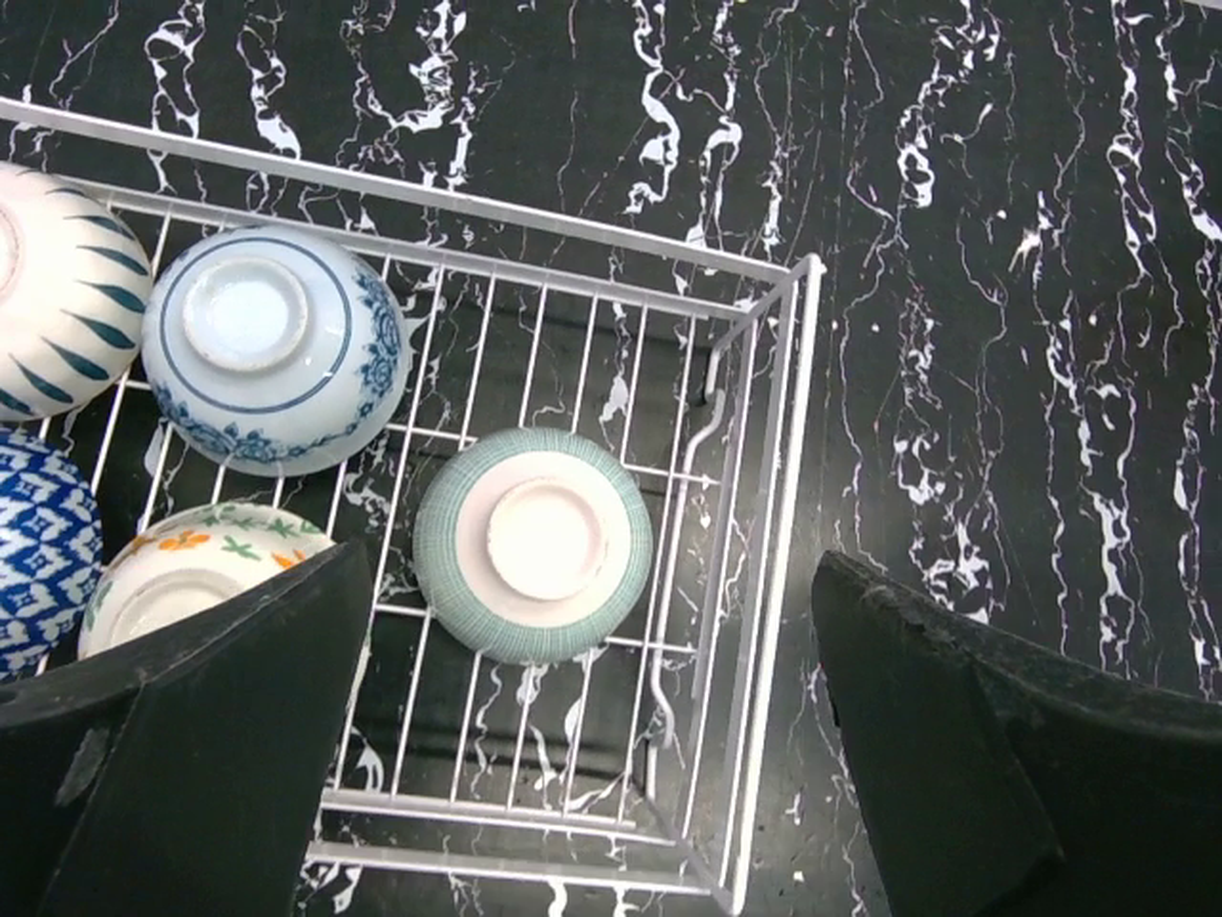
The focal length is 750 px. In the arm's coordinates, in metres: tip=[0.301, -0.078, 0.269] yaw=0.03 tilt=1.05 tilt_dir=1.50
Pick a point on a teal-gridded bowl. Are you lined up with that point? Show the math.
Teal-gridded bowl: at (531, 539)
Where the gripper would land, going straight down: (524, 573)
Gap right in the image ≈ 0.002 m
Gap up in the image ≈ 0.014 m
Image right, in the arm's axes = (cos(yaw), sin(yaw)) = (cos(0.03), sin(0.03)) = (1.000, 0.030)
Image up, in the arm's axes = (-sin(yaw), cos(yaw)) = (-0.030, 1.000)
Move = gap right * image right + gap up * image up = 0.002 * (1.000, 0.030) + 0.014 * (-0.030, 1.000) = (0.002, 0.014) m
Goal = tip + move = (0.301, -0.078) + (0.002, 0.014) = (0.303, -0.064) m
Distance to move = sqrt(0.002^2 + 0.014^2) = 0.014 m
Lined up (within 0.02 m)? 0.014 < 0.02, so yes
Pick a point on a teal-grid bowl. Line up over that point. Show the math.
Teal-grid bowl: at (506, 640)
Where the gripper would land, going straight down: (524, 573)
Gap right in the image ≈ -0.006 m
Gap up in the image ≈ -0.028 m
Image right, in the arm's axes = (cos(yaw), sin(yaw)) = (cos(0.03), sin(0.03)) = (1.000, 0.030)
Image up, in the arm's axes = (-sin(yaw), cos(yaw)) = (-0.030, 1.000)
Move = gap right * image right + gap up * image up = -0.006 * (1.000, 0.030) + (-0.028) * (-0.030, 1.000) = (-0.005, -0.028) m
Goal = tip + move = (0.301, -0.078) + (-0.005, -0.028) = (0.296, -0.106) m
Distance to move = sqrt((-0.005)^2 + (-0.028)^2) = 0.028 m
Lined up before moving (within 0.02 m)? 0.028 >= 0.02, so no
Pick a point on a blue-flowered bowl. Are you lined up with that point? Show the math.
Blue-flowered bowl: at (48, 511)
Where the gripper would land, going straight down: (524, 573)
Gap right in the image ≈ -0.190 m
Gap up in the image ≈ 0.023 m
Image right, in the arm's axes = (cos(yaw), sin(yaw)) = (cos(0.03), sin(0.03)) = (1.000, 0.030)
Image up, in the arm's axes = (-sin(yaw), cos(yaw)) = (-0.030, 1.000)
Move = gap right * image right + gap up * image up = -0.190 * (1.000, 0.030) + 0.023 * (-0.030, 1.000) = (-0.191, 0.017) m
Goal = tip + move = (0.301, -0.078) + (-0.191, 0.017) = (0.110, -0.061) m
Distance to move = sqrt((-0.191)^2 + 0.017^2) = 0.192 m
Lined up (within 0.02 m)? 0.192 >= 0.02, so no
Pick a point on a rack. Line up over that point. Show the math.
Rack: at (659, 820)
Where the gripper would land, going straight down: (524, 573)
Gap right in the image ≈ 0.079 m
Gap up in the image ≈ -0.123 m
Image right, in the arm's axes = (cos(yaw), sin(yaw)) = (cos(0.03), sin(0.03)) = (1.000, 0.030)
Image up, in the arm's axes = (-sin(yaw), cos(yaw)) = (-0.030, 1.000)
Move = gap right * image right + gap up * image up = 0.079 * (1.000, 0.030) + (-0.123) * (-0.030, 1.000) = (0.083, -0.121) m
Goal = tip + move = (0.301, -0.078) + (0.083, -0.121) = (0.384, -0.199) m
Distance to move = sqrt(0.083^2 + (-0.121)^2) = 0.147 m
Lined up before moving (within 0.02 m)? 0.147 >= 0.02, so no
